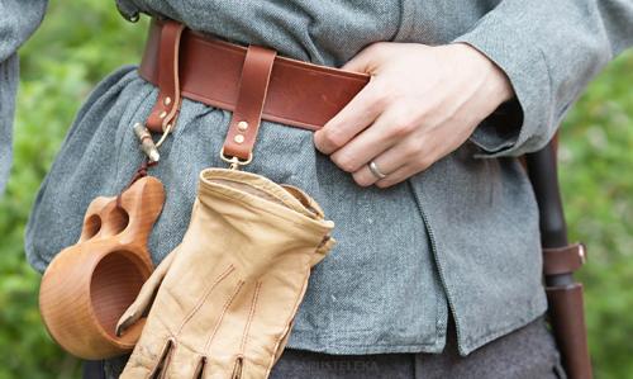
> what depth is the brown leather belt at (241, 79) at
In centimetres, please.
112.4 centimetres
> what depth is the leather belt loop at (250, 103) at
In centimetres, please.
112.2 centimetres
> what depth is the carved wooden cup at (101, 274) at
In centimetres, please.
111.0 centimetres
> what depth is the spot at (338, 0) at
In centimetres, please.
112.4 centimetres
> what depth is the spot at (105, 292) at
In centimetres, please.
111.2 centimetres
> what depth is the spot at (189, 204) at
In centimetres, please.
112.3 centimetres
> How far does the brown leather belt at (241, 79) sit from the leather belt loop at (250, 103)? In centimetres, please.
1.8 centimetres
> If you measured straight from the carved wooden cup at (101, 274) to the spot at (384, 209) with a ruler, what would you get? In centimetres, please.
20.7 centimetres
